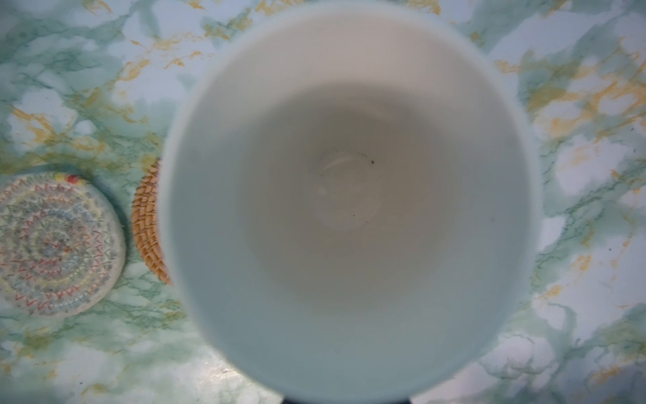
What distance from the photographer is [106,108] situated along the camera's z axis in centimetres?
17.0

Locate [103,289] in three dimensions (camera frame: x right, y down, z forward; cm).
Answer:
(-17.8, 6.5, 16.8)

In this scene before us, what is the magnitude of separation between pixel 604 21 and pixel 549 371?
26.7 centimetres

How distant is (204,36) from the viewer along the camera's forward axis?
16.9 cm

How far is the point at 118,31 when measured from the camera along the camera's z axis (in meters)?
0.168

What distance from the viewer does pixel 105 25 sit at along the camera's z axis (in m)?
0.167

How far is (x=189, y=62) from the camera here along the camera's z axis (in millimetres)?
170

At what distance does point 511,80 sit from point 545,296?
16.5cm

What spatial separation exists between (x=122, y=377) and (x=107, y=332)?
0.037m

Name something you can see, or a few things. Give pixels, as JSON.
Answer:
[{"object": "cream mug", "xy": [349, 195]}]

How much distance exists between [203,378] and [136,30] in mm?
258

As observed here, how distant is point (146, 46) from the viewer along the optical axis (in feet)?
0.553

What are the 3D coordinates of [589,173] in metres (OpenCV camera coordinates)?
(0.198, -0.017, 0.179)

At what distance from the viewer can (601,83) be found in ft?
0.576

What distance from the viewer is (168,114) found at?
0.171 meters
